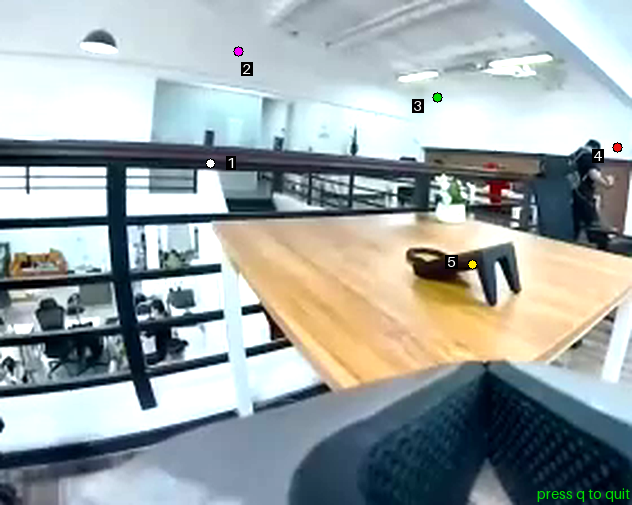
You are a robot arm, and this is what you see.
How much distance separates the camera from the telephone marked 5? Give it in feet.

From the viewpoint of this photo, the telephone marked 5 is 1.8 feet away.

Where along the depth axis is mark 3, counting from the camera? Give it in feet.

From the lens, mark 3 is about 19.6 feet away.

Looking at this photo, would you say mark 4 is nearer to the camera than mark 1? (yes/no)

no

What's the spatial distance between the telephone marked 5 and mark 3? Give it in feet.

The actual distance between the telephone marked 5 and mark 3 is close to 21.4 feet.

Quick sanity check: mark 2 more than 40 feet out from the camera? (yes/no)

no

